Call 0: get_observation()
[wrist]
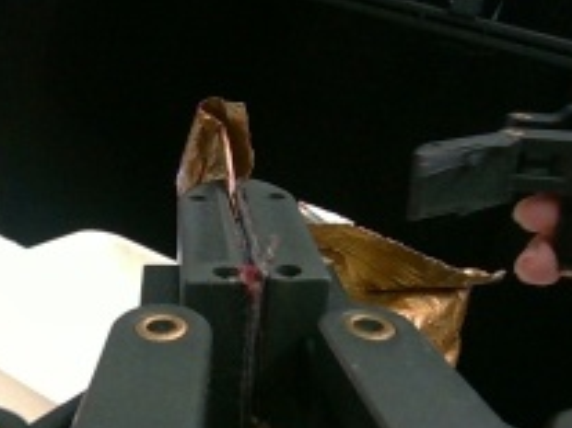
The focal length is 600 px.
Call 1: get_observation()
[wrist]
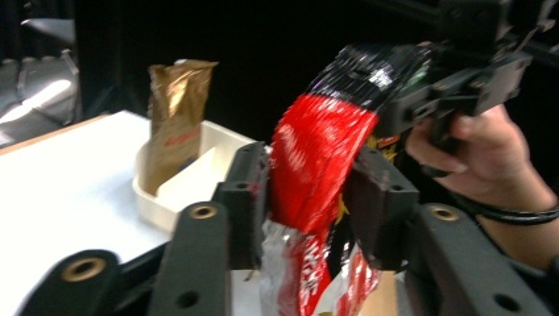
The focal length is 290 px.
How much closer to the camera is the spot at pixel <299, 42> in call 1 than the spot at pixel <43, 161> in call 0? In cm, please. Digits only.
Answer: 31.5
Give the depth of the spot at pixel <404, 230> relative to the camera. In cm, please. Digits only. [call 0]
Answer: 111.3
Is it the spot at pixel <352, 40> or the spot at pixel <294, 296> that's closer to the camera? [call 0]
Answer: spot at pixel <294, 296>
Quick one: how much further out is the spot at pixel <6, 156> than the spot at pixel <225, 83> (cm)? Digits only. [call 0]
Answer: 18.4
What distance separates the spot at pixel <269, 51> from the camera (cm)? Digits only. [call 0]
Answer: 114.5
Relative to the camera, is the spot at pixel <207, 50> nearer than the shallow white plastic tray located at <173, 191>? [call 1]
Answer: No
